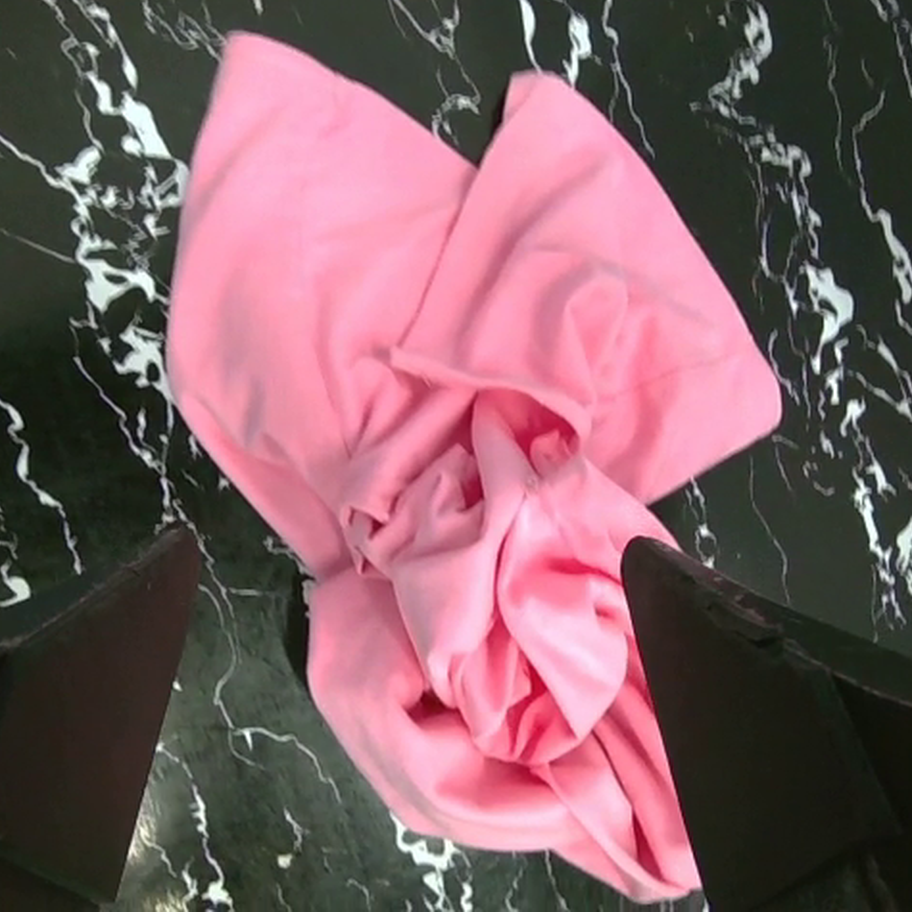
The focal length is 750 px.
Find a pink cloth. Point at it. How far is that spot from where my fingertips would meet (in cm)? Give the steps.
Where the fingertips would meet: at (409, 555), depth ~ 14.9 cm
Pink cloth: at (448, 365), depth ~ 31.3 cm
Forward = object depth - fingertip depth = 31.3 - 14.9 = 16.4 cm
Right of the fingertips ~ 1.4 cm
Down from the fingertips ~ -5.8 cm
Distance = sqrt(forward**2 + right**2 + down**2) = sqrt(16.4**2 + 1.4**2 + (-5.8)**2) = 17.5 cm
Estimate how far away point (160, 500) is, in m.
0.322
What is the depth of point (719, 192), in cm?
39.1
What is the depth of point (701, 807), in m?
0.111
